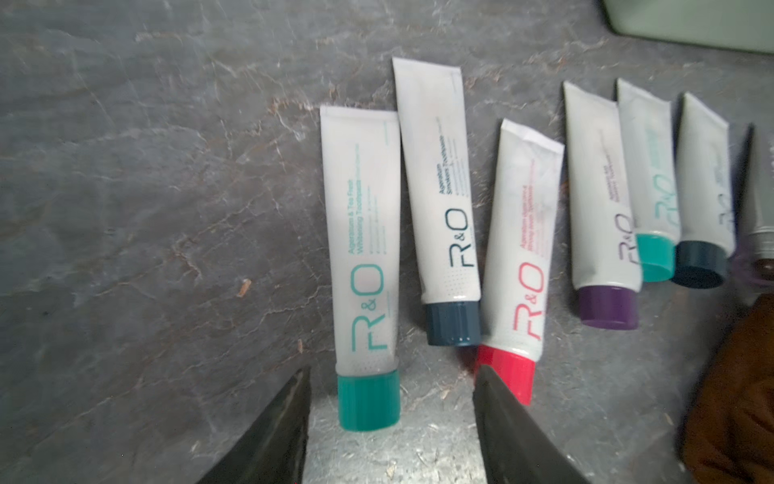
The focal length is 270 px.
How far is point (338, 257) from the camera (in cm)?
13.1
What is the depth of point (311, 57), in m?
0.173
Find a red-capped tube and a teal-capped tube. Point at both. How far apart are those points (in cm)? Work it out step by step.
Red-capped tube: at (519, 259), depth ≈ 14.6 cm
Teal-capped tube: at (364, 251), depth ≈ 13.0 cm
Difference in the image plane ≈ 8.2 cm
Depth difference = 14.6 - 13.0 = 1.6 cm
Straight-line distance = sqrt(difference in the image plane^2 + depth difference^2) = sqrt(8.2^2 + 1.6^2) = 8.4 cm
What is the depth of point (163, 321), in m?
0.126
